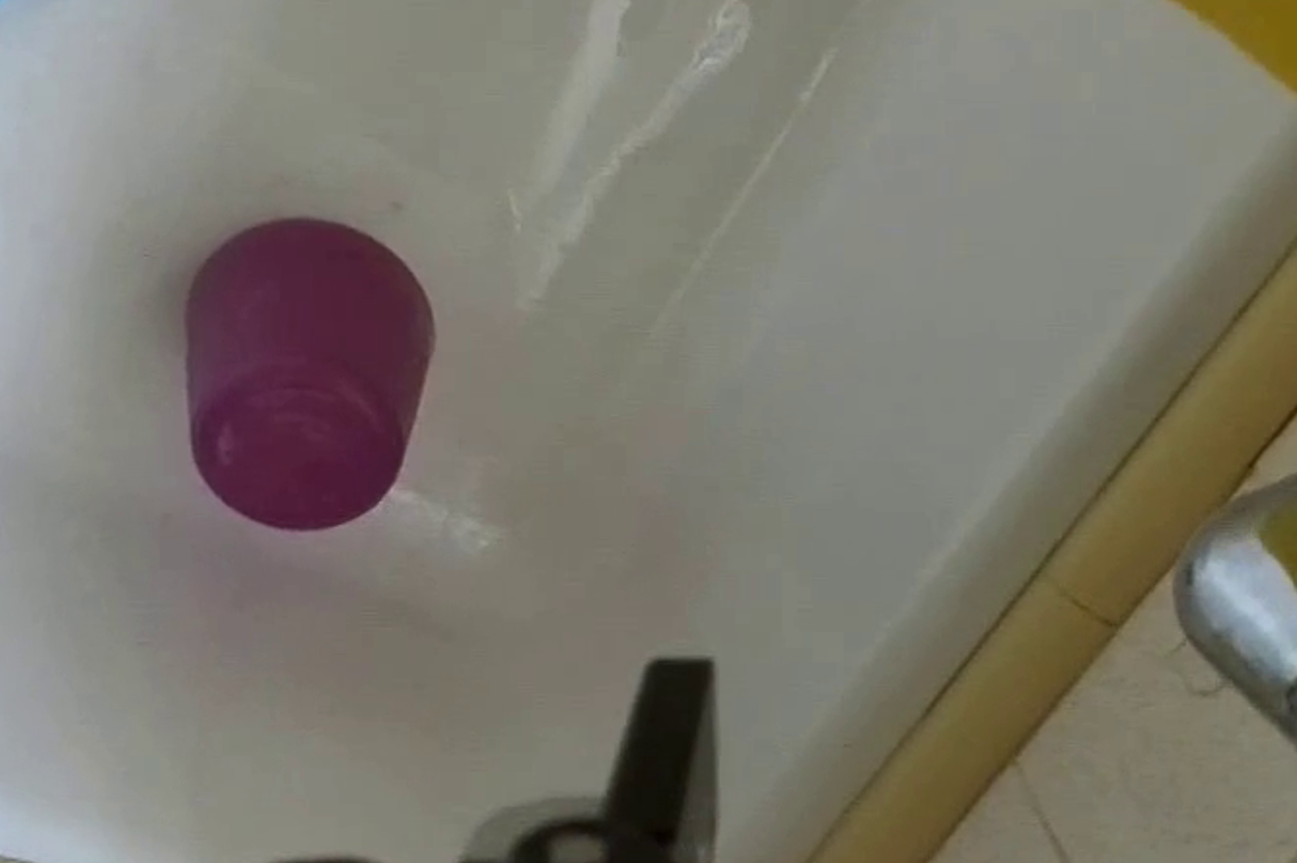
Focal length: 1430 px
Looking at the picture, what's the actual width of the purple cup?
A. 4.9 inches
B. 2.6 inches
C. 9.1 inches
B. 2.6 inches
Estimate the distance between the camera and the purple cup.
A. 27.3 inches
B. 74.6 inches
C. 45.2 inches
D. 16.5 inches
D. 16.5 inches
